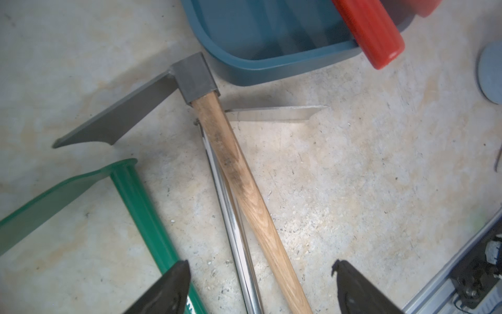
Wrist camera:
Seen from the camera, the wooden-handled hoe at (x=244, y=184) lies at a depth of 17 cm.
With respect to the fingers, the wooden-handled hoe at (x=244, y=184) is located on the left.
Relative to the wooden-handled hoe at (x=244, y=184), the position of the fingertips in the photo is lower.
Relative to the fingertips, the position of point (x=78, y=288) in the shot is lower.
